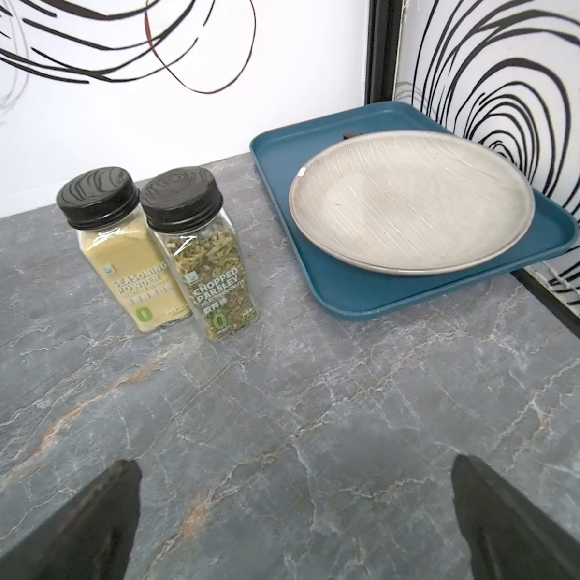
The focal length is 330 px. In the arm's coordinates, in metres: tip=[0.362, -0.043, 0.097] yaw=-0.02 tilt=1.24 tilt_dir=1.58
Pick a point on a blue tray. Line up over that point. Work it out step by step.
Blue tray: pixel (369, 296)
Where the gripper would land: (312, 539)
Error right in the picture ≈ 0.046 m
Error up in the picture ≈ 0.136 m
Picture right, in the arm's axes = (cos(yaw), sin(yaw)) = (cos(-0.02), sin(-0.02)) = (1.000, -0.020)
Picture up, in the arm's axes = (-sin(yaw), cos(yaw)) = (0.020, 1.000)
Move = error right · picture right + error up · picture up = 0.046 · (1.000, -0.020) + 0.136 · (0.020, 1.000) = (0.049, 0.135) m
Target = tip + move = (0.362, -0.043) + (0.049, 0.135) = (0.411, 0.092) m
Distance to move = √(0.049² + 0.135²) = 0.144 m
Lined up already (within 0.02 m)? 0.144 ≥ 0.02, so no
